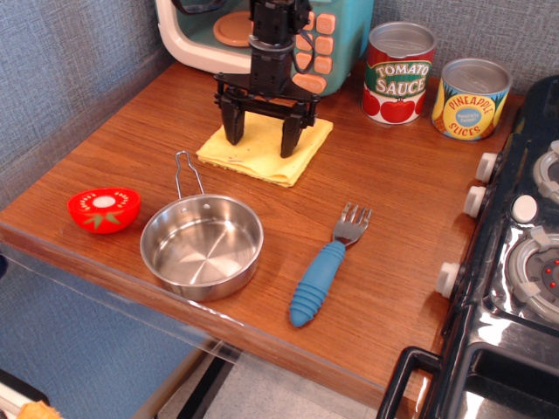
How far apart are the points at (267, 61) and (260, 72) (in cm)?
1.3
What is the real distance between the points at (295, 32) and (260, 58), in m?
0.039
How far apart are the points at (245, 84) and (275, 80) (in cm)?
3.2
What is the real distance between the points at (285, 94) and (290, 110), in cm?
2.0
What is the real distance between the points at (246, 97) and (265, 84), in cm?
3.4
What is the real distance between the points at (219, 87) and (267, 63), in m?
0.063
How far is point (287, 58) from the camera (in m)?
0.493
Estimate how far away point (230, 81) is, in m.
0.503
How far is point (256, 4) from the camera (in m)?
0.451
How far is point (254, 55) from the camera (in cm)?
47.6
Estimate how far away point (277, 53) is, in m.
0.469
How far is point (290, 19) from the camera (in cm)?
45.8
